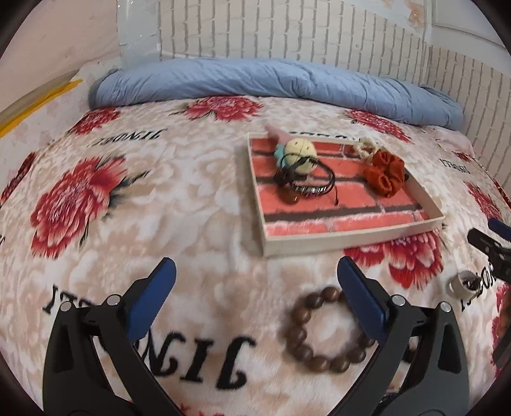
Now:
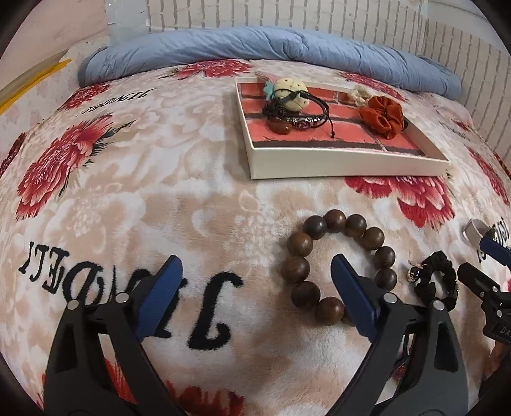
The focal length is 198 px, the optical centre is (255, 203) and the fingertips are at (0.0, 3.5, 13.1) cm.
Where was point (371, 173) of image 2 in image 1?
[368, 242]
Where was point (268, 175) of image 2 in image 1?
[277, 253]
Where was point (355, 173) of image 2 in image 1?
[353, 245]
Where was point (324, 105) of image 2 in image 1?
[331, 171]
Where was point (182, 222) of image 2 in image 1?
[205, 294]
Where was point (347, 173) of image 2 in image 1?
[346, 246]
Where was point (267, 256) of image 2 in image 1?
[275, 323]
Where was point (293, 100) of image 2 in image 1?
[302, 165]
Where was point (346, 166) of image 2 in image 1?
[345, 242]
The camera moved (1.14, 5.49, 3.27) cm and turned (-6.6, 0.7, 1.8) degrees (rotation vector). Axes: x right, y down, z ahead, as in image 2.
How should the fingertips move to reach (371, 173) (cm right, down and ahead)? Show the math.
Match in image 1: (368, 242)
Lens distortion: too large to triangulate
Depth by eye ≈ 19.4 cm
Right of the camera ≈ 13.2 cm
Down from the camera ≈ -3.4 cm
From the fingertips = (right, down, depth) − fingertips = (13.2, -3.4, 19.4) − (0.0, 3.5, 13.1) = (13.2, -6.9, 6.3) cm
Is that point where the fingertips would close? no
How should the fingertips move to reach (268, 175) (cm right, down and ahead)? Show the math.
Match in image 1: (277, 253)
Lens distortion: small
Without the rotation = (277, 253) rotated by (6.6, -0.7, -1.8) degrees = (275, 229)
Shift in y = 229 − 175 = 54 px
Pixels from centre = 229 − 203 = 26 px
Depth = (focal length × move down − pixels from centre × move ahead) ÷ shift = (198 × 5.49 − 26 × 3.27) ÷ 54 = (1087.02 − 85.02) ÷ 54 = 1002 ÷ 54 = 18.6 cm
Right of the camera = (x − centre x) × depth ÷ focal length = (268 − 255) × 18.6 ÷ 198 = 1.2 cm
Down from the camera = (y − centre y) × depth ÷ focal length = (175 − 203) × 18.6 ÷ 198 = -2.6 cm
From the fingertips = (right, down, depth) − fingertips = (1.2, -2.6, 18.6) − (0.0, 3.5, 13.1) = (1.2, -6.1, 5.5) cm
Is that point where the fingertips would close? no
